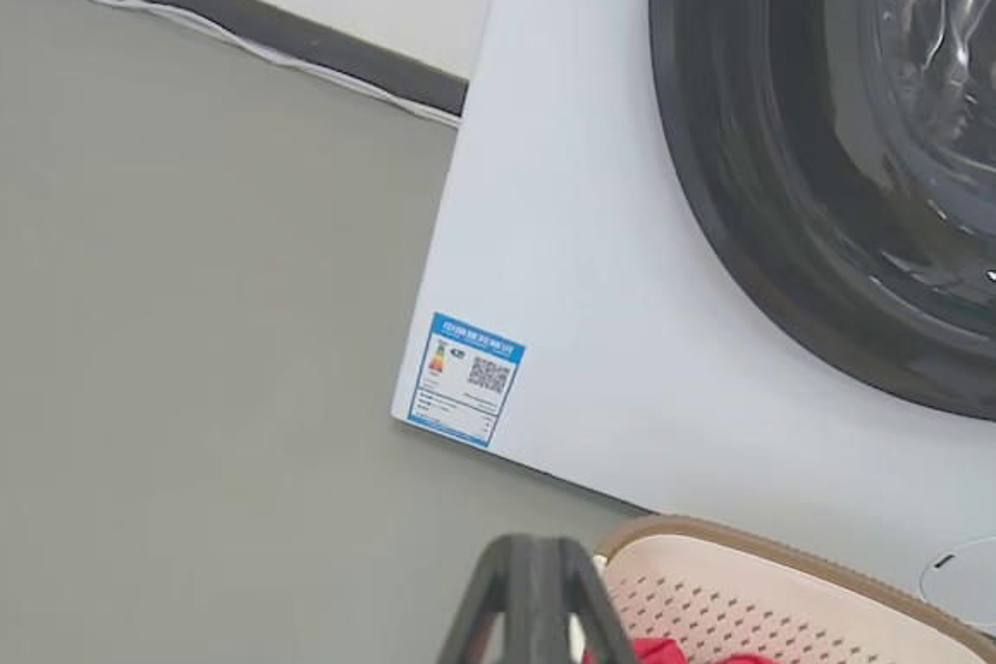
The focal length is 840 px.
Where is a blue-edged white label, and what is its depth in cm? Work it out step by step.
Pixel: (472, 360)
Edge pixels: (420, 365), (507, 398)
Span in pixels = √((507 − 420)² + (398 − 365)²) = 93 px
Real span ≈ 6.7 cm
Depth = focal length × real span ÷ span in pixels = 840 × 6.7 ÷ 93 = 60.5 cm
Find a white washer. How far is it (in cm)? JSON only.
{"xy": [601, 360], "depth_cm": 57.0}
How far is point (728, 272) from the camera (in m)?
0.474
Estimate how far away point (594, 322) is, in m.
0.547
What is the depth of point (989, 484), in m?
0.574
